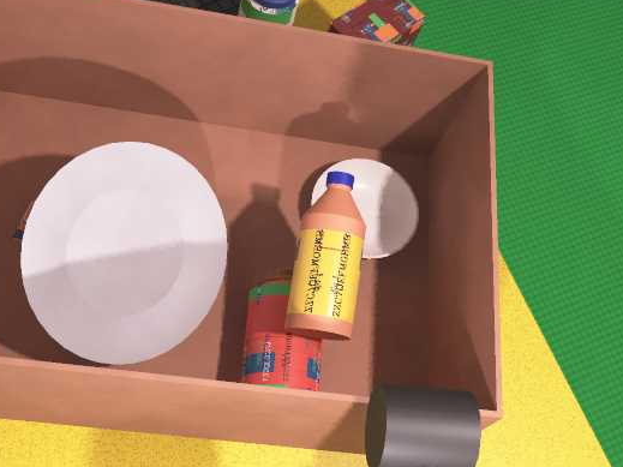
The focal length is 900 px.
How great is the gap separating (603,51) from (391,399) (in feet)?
6.351

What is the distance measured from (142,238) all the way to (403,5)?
0.412 meters

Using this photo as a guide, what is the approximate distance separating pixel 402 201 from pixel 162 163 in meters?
0.328

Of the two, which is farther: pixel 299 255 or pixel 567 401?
pixel 567 401

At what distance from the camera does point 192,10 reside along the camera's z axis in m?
0.951

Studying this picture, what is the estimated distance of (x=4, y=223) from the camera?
41.13 inches

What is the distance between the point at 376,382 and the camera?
1051 mm

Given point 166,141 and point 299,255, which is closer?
point 299,255

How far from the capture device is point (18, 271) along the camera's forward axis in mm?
1025

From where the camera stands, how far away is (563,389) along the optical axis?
1095 millimetres

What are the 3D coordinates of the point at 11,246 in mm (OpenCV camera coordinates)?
(-341, 15, 1035)

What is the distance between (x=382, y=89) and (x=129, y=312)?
38.5 cm

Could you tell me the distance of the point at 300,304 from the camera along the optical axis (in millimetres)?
918

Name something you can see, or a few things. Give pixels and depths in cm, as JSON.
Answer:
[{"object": "bottle", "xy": [328, 264], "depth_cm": 92.1}, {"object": "plate", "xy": [124, 252], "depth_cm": 94.9}]

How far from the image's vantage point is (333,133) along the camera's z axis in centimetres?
115.2

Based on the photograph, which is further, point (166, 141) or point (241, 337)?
point (166, 141)

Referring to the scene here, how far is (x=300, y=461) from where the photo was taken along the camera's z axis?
1001mm

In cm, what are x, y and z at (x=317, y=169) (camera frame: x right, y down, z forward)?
(0.8, -8.1, 115.2)
